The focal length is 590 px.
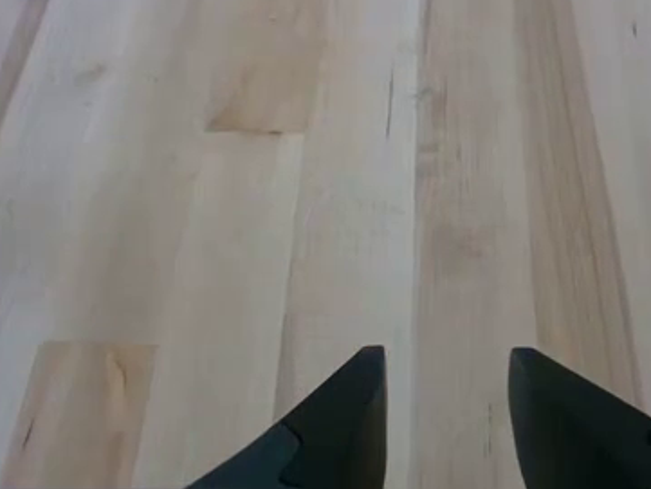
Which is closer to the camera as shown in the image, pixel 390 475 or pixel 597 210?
pixel 390 475

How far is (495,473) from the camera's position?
0.588ft

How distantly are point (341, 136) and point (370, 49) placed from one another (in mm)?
48

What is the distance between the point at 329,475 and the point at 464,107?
0.687 ft

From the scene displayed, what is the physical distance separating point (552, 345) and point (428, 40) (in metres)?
0.148

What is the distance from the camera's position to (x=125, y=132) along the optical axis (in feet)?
0.851

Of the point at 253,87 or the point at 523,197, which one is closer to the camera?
the point at 523,197

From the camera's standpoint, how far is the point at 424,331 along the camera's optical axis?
0.667 feet

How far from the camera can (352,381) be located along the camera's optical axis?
3.50 inches

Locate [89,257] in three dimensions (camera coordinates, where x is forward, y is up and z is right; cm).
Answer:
(23.4, -0.5, -8.9)

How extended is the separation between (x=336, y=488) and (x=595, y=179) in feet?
0.654

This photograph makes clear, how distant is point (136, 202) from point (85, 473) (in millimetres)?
102

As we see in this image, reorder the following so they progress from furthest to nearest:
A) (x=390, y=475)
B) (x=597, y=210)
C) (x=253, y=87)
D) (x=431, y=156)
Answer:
(x=253, y=87) > (x=431, y=156) > (x=597, y=210) > (x=390, y=475)

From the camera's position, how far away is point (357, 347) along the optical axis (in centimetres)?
20.4

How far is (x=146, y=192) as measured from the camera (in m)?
0.244

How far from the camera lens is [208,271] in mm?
225

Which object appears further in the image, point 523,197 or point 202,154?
point 202,154

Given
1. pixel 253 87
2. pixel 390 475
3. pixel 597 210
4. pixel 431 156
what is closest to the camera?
pixel 390 475

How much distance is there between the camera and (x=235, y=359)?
0.208m

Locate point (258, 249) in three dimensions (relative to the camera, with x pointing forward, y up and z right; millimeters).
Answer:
(226, -2, -24)

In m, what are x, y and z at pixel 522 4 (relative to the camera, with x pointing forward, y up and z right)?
(0.267, 0.112, 0.092)

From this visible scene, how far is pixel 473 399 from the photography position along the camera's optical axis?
190 millimetres

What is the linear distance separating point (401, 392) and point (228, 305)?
0.070 metres
